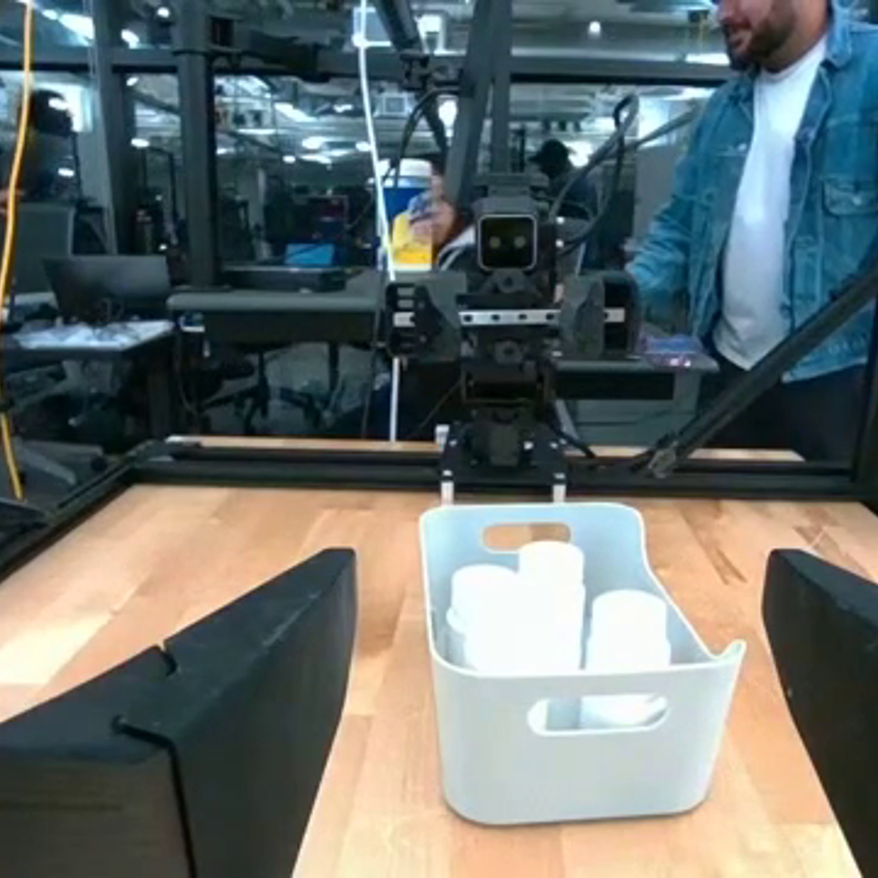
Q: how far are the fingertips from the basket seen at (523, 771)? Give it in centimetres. 25.9
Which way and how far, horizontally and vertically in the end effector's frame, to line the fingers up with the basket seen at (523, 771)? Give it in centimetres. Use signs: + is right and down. 0.5, 19.2
